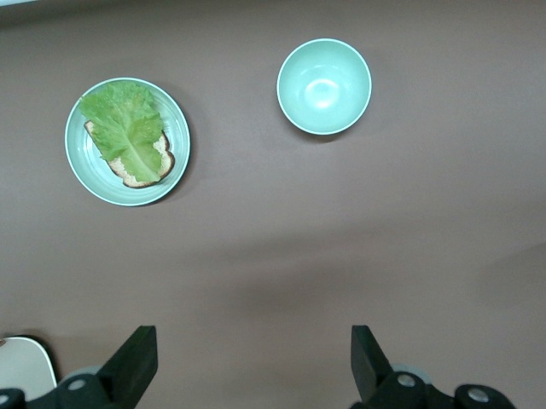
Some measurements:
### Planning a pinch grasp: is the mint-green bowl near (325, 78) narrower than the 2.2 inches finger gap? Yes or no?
No

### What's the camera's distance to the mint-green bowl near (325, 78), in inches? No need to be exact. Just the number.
20

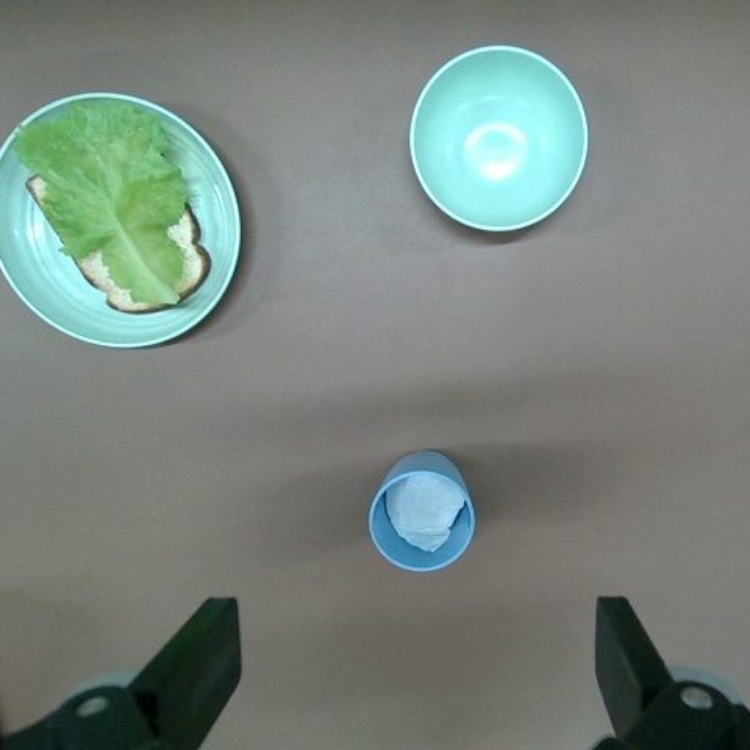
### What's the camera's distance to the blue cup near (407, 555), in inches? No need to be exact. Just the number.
19

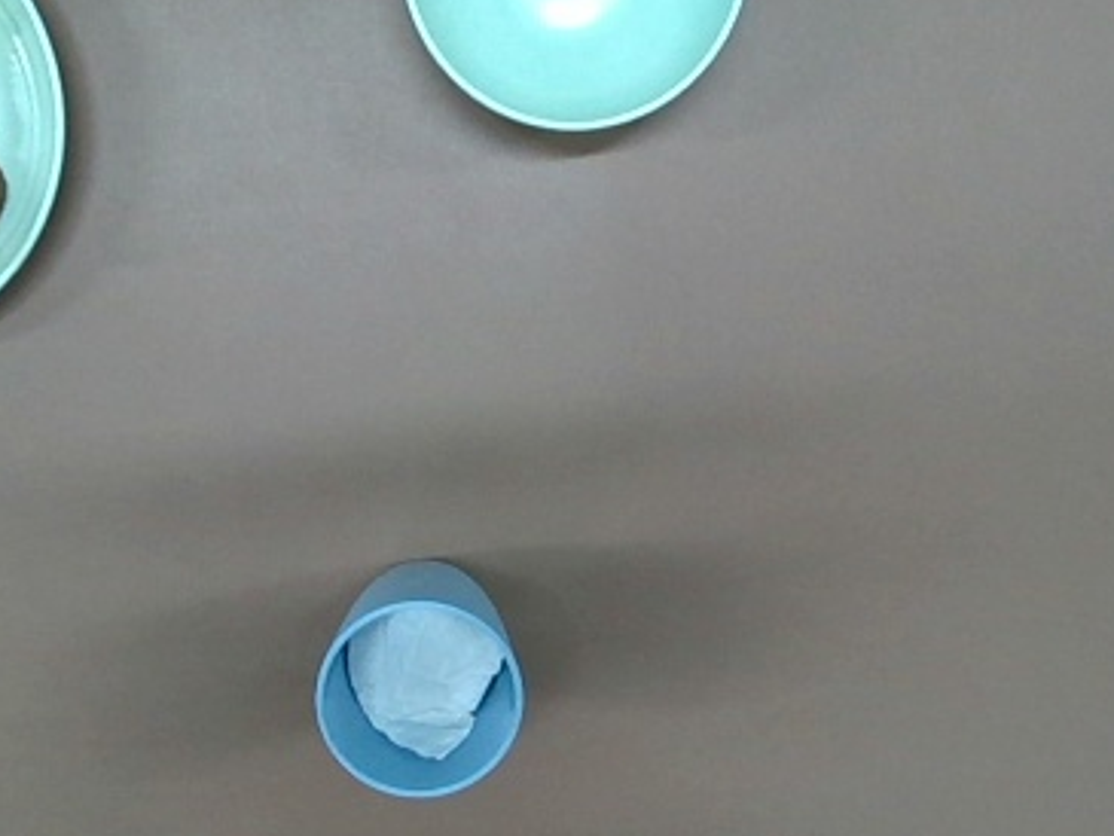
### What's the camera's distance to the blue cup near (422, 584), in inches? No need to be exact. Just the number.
20

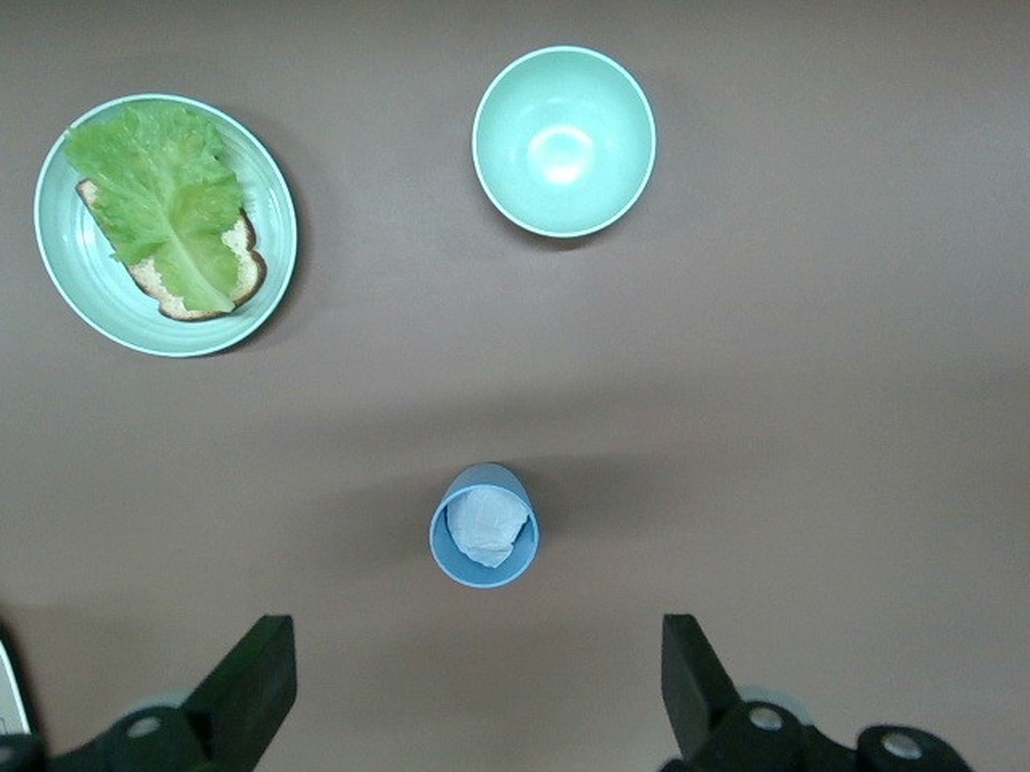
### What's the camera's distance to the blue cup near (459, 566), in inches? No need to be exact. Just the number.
19

